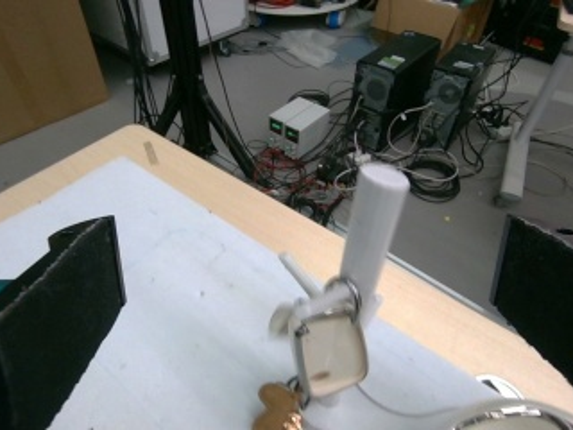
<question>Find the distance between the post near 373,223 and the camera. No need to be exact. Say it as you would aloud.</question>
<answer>six inches</answer>
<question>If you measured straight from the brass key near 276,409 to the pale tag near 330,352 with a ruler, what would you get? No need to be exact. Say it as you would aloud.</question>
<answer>six inches</answer>
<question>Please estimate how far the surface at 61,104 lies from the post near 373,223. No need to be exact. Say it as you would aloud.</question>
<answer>seventy-seven inches</answer>
